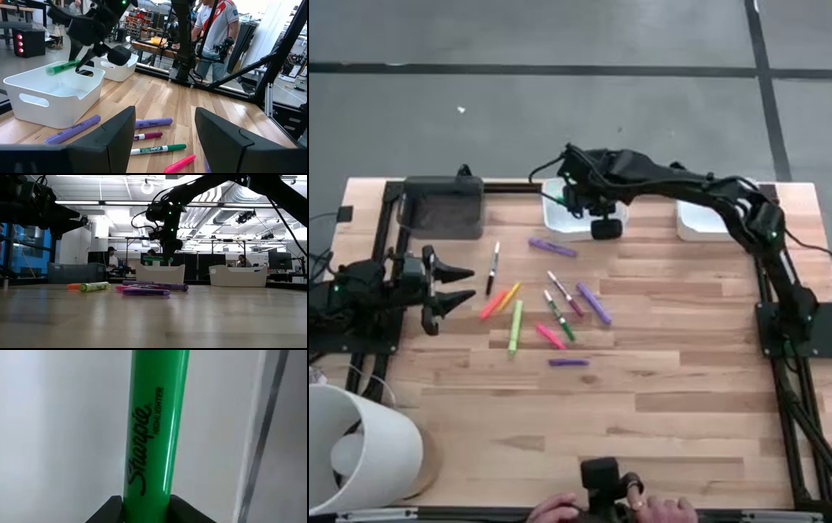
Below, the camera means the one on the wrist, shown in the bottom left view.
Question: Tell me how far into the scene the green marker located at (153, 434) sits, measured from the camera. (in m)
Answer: Approximately 0.085 meters

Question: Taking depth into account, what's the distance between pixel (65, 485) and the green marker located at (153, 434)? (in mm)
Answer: Approximately 123 millimeters

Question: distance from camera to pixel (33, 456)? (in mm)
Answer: Approximately 169 millimeters

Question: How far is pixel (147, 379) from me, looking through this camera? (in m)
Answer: Approximately 0.082 meters

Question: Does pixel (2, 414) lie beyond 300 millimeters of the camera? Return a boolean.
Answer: False

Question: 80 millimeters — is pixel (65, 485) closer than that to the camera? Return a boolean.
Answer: False

